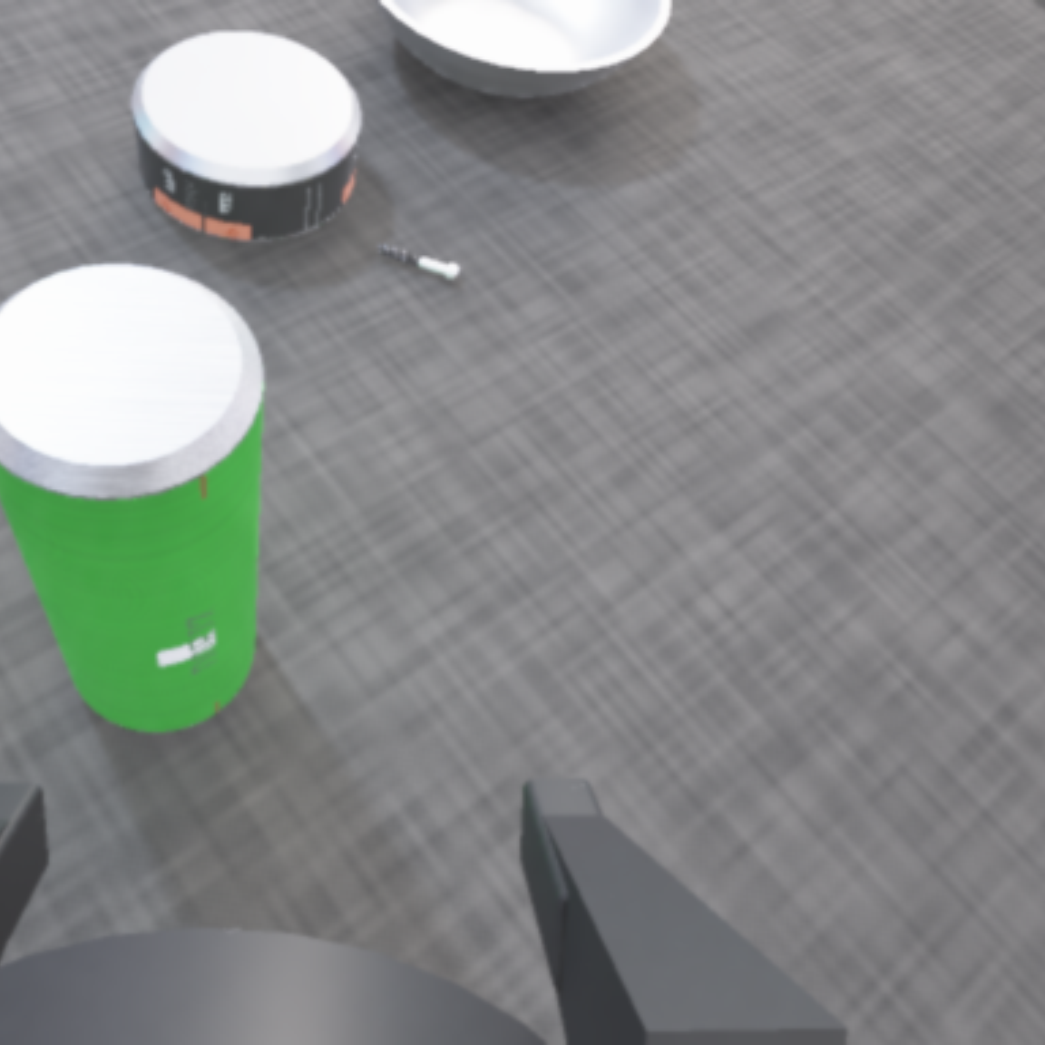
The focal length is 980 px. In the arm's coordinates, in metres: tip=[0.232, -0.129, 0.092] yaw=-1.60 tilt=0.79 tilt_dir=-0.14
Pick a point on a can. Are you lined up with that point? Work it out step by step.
Can: pixel (129, 480)
Spot straight below the gripper: (263, 952)
Offset right in the image ≈ -0.028 m
Offset up in the image ≈ 0.059 m
Image right, in the arm's axes = (cos(yaw), sin(yaw)) = (cos(-1.60), sin(-1.60)) = (-0.029, -1.000)
Image up, in the arm's axes = (-sin(yaw), cos(yaw)) = (1.000, -0.029)
Move = offset right · image right + offset up · image up = -0.028 · (-0.029, -1.000) + 0.059 · (1.000, -0.029) = (0.060, 0.026) m
Goal = tip + move = (0.232, -0.129) + (0.060, 0.026) = (0.292, -0.103) m
Distance to move = √(0.060² + 0.026²) = 0.065 m
Lined up (within 0.02 m)? 0.065 ≥ 0.02, so no
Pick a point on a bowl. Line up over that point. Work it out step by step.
Bowl: pixel (523, 39)
Spot straight below the gripper: (263, 952)
Offset right in the image ≈ 0.103 m
Offset up in the image ≈ 0.394 m
Image right, in the arm's axes = (cos(yaw), sin(yaw)) = (cos(-1.60), sin(-1.60)) = (-0.029, -1.000)
Image up, in the arm's axes = (-sin(yaw), cos(yaw)) = (1.000, -0.029)
Move = offset right · image right + offset up · image up = 0.103 · (-0.029, -1.000) + 0.394 · (1.000, -0.029) = (0.391, -0.114) m
Goal = tip + move = (0.232, -0.129) + (0.391, -0.114) = (0.623, -0.243) m
Distance to move = √(0.391² + (-0.114)²) = 0.407 m
Already lined up (within 0.02 m)? 0.407 ≥ 0.02, so no
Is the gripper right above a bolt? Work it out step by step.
Bolt: pixel (420, 262)
Spot straight below the gripper: (263, 952)
Offset right in the image ≈ 0.048 m
Offset up in the image ≈ 0.245 m
Image right, in the arm's axes = (cos(yaw), sin(yaw)) = (cos(-1.60), sin(-1.60)) = (-0.029, -1.000)
Image up, in the arm's axes = (-sin(yaw), cos(yaw)) = (1.000, -0.029)
Move = offset right · image right + offset up · image up = 0.048 · (-0.029, -1.000) + 0.245 · (1.000, -0.029) = (0.244, -0.055) m
Goal = tip + move = (0.232, -0.129) + (0.244, -0.055) = (0.476, -0.184) m
Distance to move = √(0.244² + (-0.055)²) = 0.250 m
Lined up (within 0.02 m)? 0.250 ≥ 0.02, so no
